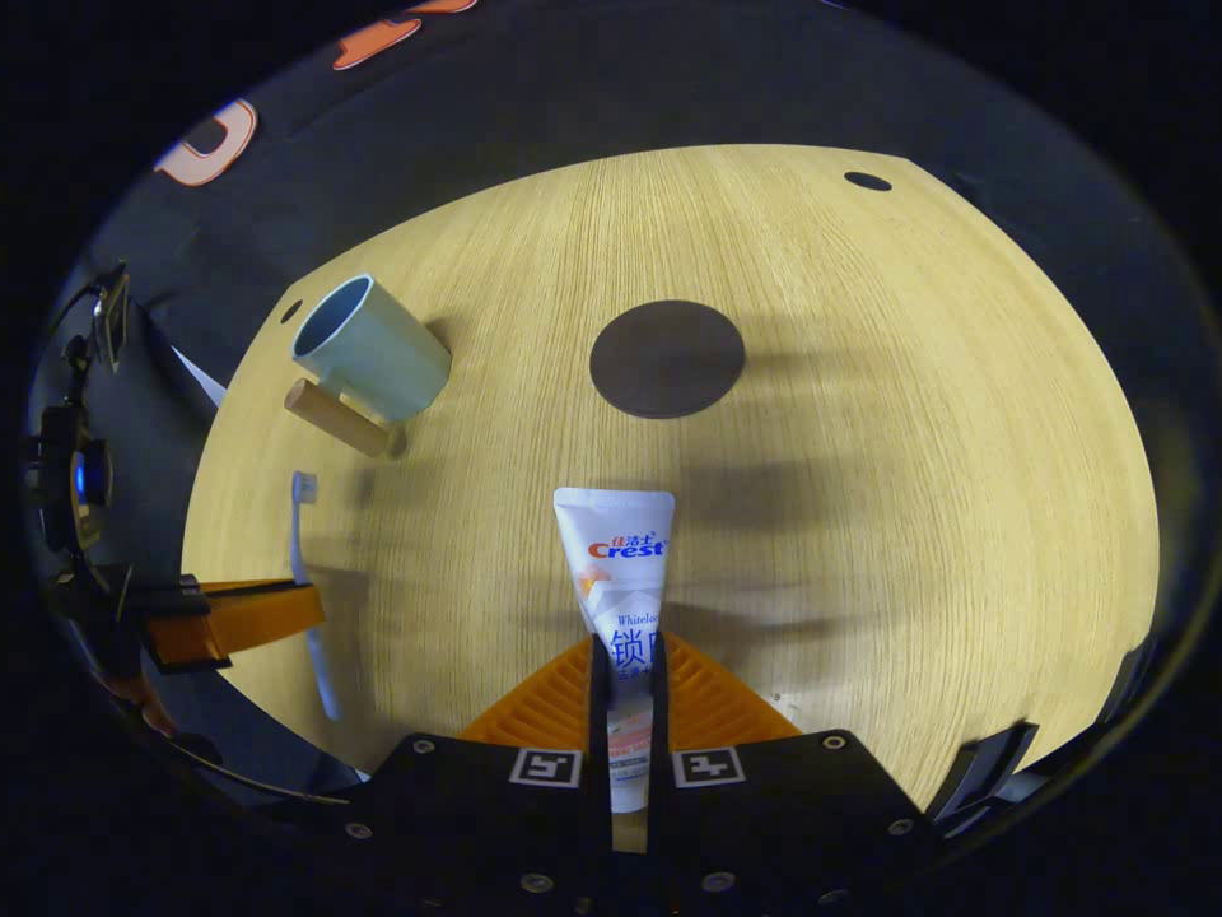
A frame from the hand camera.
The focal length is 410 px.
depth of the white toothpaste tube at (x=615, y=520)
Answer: Approx. 14.5 centimetres.
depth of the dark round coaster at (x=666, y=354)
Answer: Approx. 20.2 centimetres.
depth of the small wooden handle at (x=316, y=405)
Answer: Approx. 16.1 centimetres.
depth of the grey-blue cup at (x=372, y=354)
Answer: Approx. 18.5 centimetres.
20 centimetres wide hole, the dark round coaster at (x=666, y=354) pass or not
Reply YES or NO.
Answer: YES.
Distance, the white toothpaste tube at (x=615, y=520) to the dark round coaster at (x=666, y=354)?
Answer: Approx. 10.7 centimetres.
